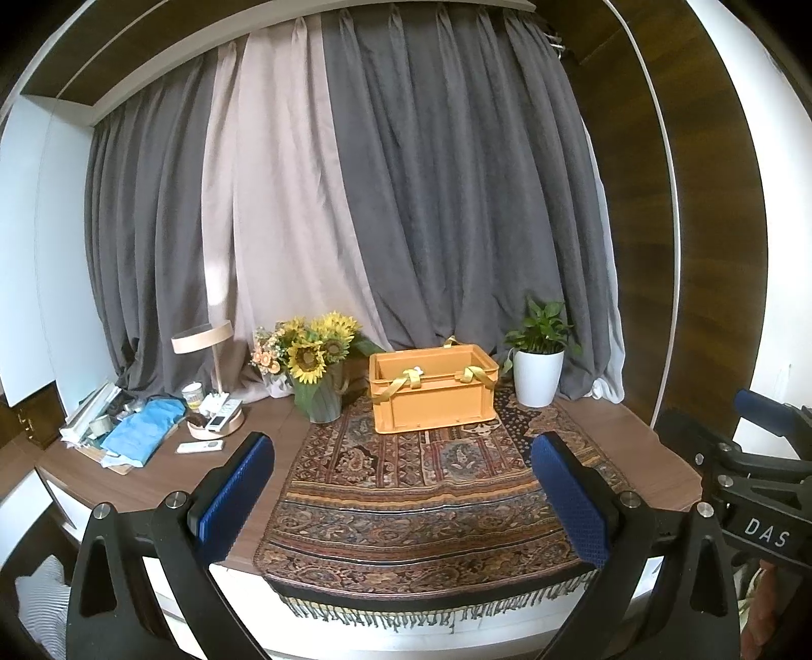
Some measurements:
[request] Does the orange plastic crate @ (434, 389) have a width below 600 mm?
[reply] yes
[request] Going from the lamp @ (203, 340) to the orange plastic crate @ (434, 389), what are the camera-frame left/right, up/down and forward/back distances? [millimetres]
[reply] 541 to the right; 108 down; 50 forward
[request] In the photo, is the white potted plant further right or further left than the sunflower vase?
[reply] right
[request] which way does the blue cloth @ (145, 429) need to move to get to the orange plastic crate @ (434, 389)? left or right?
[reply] right
